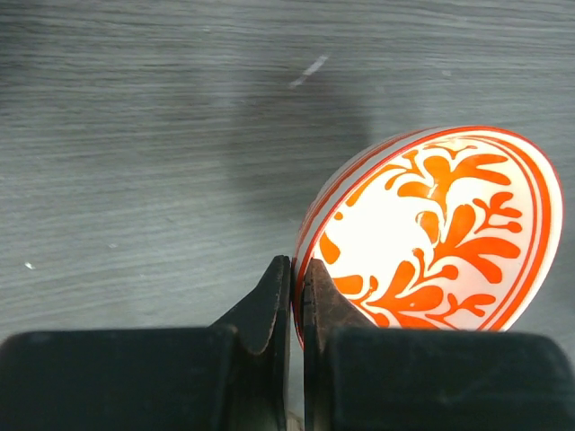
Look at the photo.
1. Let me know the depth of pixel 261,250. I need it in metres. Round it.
0.22 m
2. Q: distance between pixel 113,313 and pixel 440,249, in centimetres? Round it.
17 cm
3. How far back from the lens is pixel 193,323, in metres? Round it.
0.22 m
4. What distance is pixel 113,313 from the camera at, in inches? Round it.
8 in
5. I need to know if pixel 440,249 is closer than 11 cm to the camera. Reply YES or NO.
NO
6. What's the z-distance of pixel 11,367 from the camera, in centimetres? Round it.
3 cm
